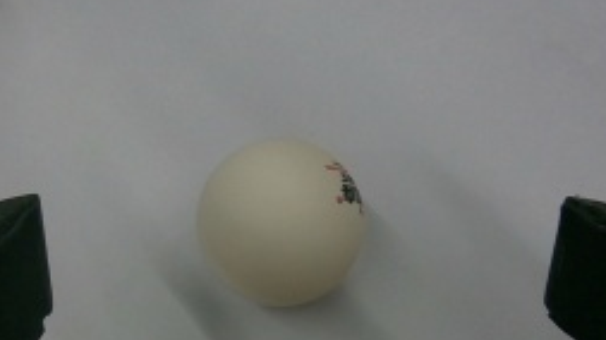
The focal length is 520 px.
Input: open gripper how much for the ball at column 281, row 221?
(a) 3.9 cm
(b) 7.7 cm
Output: (a) 3.9 cm
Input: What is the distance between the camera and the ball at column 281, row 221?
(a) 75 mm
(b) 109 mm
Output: (b) 109 mm
